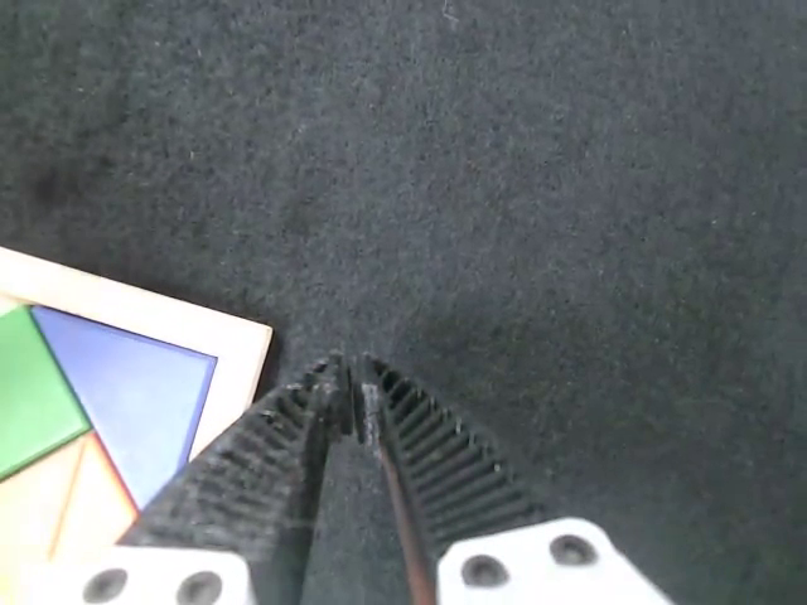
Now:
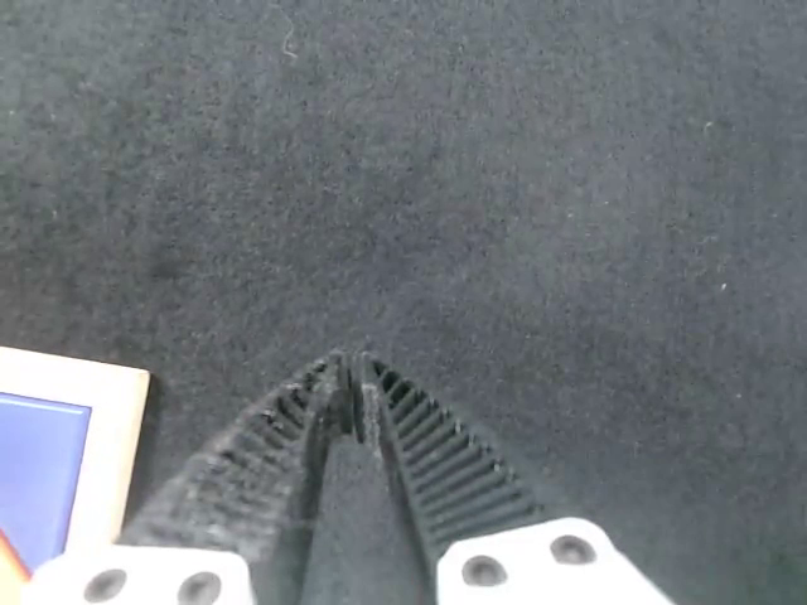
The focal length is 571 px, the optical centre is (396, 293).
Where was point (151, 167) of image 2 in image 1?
[294, 118]
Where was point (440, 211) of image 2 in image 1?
[583, 201]
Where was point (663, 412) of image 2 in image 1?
[780, 436]
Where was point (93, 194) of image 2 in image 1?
[233, 139]
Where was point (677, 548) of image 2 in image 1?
[772, 570]
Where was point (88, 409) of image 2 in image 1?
[215, 358]
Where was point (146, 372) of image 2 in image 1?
[270, 328]
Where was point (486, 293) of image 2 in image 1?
[618, 292]
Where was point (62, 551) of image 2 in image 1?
hidden
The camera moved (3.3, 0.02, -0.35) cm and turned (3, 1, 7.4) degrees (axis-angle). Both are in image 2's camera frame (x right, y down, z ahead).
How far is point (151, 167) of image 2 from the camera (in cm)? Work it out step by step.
Same point in image 1: (294, 118)
Lens distortion: small
Without the rotation = (294, 118) rotated by (-3, -1, -7.4) degrees = (266, 165)
Shift in x = 266 - 151 = 115 px
Pixels from centre = 266 - 396 = -130 px
Depth = (focal length * move right - pixels from centre * move ahead) / shift = (571 * 3.3 - (-130) * (-0.35)) / 115 = (1884.3 - 45.5) / 115 = 1838.8 / 115 = 16.0 cm
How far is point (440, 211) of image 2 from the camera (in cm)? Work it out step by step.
Same point in image 1: (583, 201)
Lens distortion: small
Without the rotation = (583, 201) rotated by (-3, -1, -7.4) degrees = (559, 209)
Shift in x = 559 - 440 = 119 px
Pixels from centre = 559 - 396 = 163 px
Depth = (focal length * move right - pixels from centre * move ahead) / shift = (571 * 3.3 - 163 * (-0.35)) / 119 = (1884.3 - (-57.05)) / 119 = 1941.35 / 119 = 16.3 cm
